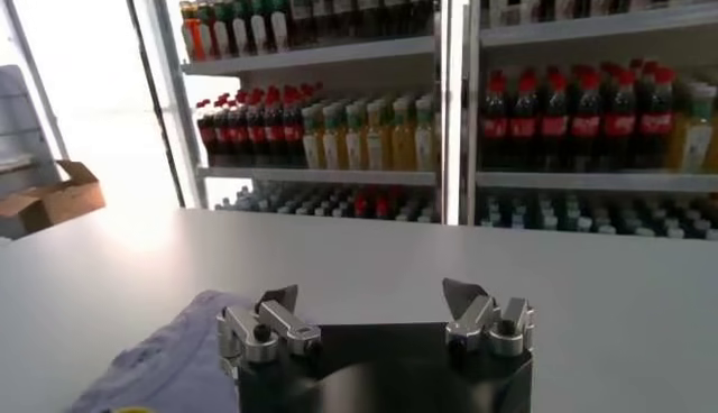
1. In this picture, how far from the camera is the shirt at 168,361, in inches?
13.4 inches or so.
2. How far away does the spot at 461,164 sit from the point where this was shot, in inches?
The camera is 36.9 inches from the spot at 461,164.
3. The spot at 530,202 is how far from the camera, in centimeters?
Somewhere near 114.7 centimeters.
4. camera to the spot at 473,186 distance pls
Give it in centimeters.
I'd estimate 100.9 centimeters.
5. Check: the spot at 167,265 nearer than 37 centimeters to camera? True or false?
false
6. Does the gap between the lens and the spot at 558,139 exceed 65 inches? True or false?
false
